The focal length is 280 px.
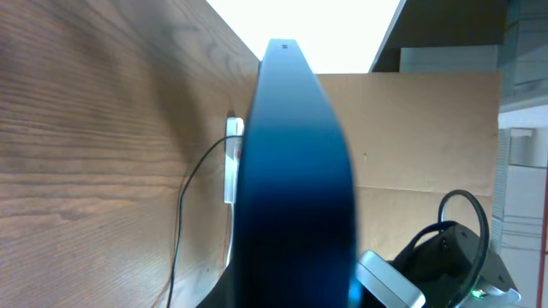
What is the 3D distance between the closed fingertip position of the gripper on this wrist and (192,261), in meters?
0.49

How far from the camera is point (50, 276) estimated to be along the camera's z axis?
0.839 ft

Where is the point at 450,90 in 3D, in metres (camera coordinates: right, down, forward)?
(0.570, -0.210, 0.901)

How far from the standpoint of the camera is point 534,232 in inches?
95.94

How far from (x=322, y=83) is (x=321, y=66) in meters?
0.09

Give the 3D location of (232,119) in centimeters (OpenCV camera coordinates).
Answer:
(-10.3, -8.3, 65.6)

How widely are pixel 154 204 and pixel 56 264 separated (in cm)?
14.9

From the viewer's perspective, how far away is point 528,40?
7.332 ft

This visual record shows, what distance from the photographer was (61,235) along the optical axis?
0.26 meters

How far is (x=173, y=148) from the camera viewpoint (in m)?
0.45

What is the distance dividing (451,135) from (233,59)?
2.422 ft

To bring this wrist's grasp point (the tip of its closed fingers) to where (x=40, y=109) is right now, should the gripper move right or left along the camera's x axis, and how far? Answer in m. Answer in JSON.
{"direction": "left", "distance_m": 0.203}

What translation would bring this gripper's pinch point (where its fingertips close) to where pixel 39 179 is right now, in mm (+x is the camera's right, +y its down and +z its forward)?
(-207, -12, 147)

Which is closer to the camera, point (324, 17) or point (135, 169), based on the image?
point (135, 169)

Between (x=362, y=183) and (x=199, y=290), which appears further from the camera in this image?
(x=362, y=183)

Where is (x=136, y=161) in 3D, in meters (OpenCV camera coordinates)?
(-0.182, 0.009, 0.362)

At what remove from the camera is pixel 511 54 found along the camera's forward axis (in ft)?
7.55

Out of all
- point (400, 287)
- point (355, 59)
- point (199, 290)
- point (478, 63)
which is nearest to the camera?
point (400, 287)

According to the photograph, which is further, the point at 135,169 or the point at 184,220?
the point at 184,220

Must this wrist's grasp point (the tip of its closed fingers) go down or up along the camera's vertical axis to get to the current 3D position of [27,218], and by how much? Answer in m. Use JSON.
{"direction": "down", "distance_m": 0.021}

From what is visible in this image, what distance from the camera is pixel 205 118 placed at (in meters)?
0.55

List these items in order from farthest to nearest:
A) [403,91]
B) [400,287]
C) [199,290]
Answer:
[403,91], [199,290], [400,287]

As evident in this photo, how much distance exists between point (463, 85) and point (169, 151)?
0.92 metres

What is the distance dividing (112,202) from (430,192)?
0.94 metres

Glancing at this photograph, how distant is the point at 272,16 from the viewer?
586 millimetres

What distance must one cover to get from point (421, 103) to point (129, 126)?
89.8cm

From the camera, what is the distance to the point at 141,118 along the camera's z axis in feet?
1.20
